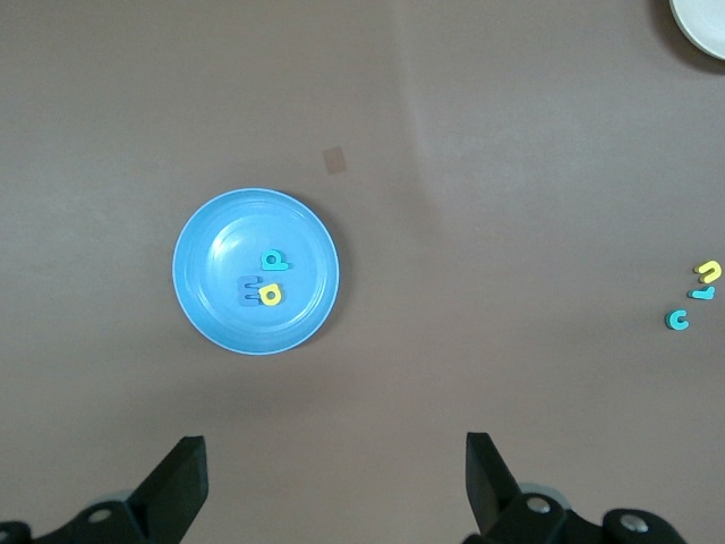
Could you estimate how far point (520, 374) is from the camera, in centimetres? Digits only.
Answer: 55
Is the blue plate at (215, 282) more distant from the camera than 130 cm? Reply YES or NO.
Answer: NO
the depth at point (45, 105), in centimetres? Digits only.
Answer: 53
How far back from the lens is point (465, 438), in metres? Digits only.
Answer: 0.56
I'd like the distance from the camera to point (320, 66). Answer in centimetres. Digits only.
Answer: 51
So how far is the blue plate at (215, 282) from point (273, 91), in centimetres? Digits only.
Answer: 24
